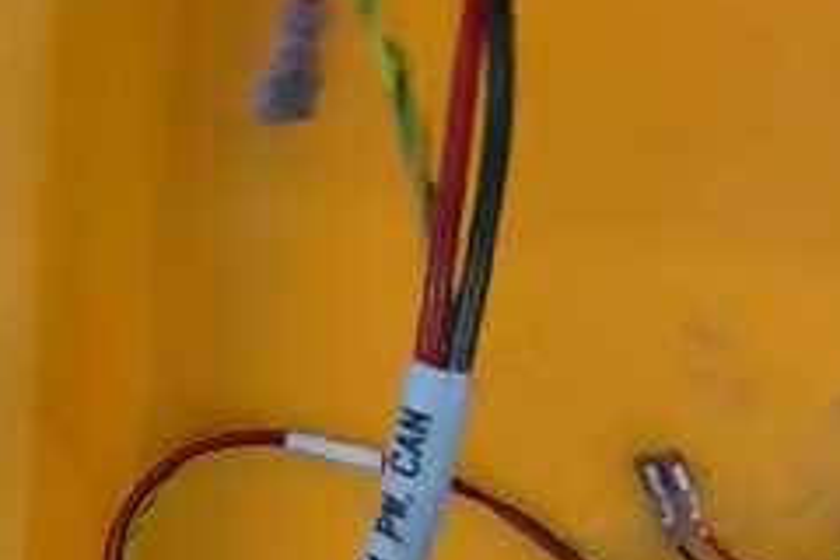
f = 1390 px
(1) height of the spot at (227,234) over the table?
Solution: Approximately 0 cm.
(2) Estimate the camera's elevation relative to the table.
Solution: Approximately 29 cm.
